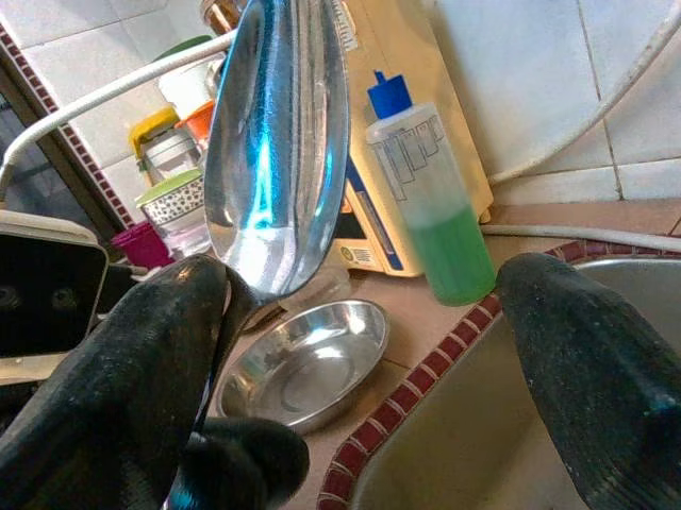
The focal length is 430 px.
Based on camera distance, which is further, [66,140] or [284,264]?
[66,140]

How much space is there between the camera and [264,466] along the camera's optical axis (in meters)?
0.093

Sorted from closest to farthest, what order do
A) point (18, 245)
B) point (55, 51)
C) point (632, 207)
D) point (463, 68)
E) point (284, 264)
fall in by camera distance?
point (284, 264) < point (18, 245) < point (632, 207) < point (463, 68) < point (55, 51)

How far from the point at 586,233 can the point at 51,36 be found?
984 millimetres

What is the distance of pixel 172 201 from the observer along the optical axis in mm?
495

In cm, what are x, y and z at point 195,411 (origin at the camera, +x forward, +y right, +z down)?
(7.4, -2.5, 2.8)

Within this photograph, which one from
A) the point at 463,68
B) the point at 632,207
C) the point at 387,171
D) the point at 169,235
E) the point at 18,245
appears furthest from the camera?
the point at 169,235

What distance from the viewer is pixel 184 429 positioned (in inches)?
2.74

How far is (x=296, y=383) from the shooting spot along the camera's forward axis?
388 mm

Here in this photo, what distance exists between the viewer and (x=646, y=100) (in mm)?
349

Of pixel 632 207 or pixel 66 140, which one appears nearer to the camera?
pixel 632 207

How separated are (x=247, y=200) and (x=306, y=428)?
9.77 inches

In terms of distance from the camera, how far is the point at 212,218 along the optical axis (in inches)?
4.77

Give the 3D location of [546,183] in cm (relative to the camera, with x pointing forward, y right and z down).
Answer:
(45.4, 22.3, -7.2)

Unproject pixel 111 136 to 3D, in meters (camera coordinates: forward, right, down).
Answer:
(0.880, -0.468, -0.236)

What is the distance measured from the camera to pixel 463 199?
349 mm

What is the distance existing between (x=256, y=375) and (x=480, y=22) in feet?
1.345

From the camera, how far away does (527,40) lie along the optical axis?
1.293ft

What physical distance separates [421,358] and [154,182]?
71.0 cm

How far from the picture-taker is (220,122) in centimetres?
11.8

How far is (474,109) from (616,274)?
228 millimetres

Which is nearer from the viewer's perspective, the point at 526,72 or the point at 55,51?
the point at 526,72

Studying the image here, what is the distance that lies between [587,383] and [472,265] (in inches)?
12.05
